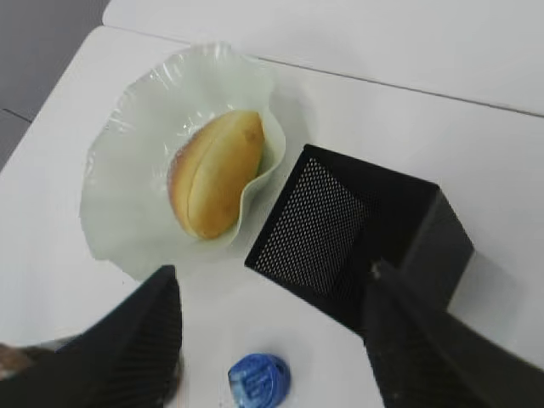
Need the farther of the bread at 213,174 and the pale green plate at 128,195 from the camera. Answer: The pale green plate, I'd say.
Need the farther of the pen holder at 340,230 and the spot at 152,304 from the camera. Answer: The pen holder at 340,230, I'd say.
Need the farther of the blue pencil sharpener at 259,379 and the spot at 418,286 from the camera. Answer: The blue pencil sharpener at 259,379, I'd say.
Need the farther of the spot at 295,183 and the spot at 217,93 from the camera. Answer: The spot at 217,93, I'd say.
Need the farther of the spot at 371,288 and the spot at 240,174 from the camera. Answer: The spot at 240,174, I'd say.
What's the distance to the spot at 335,48 from the camera position? Answer: Close to 369 mm.
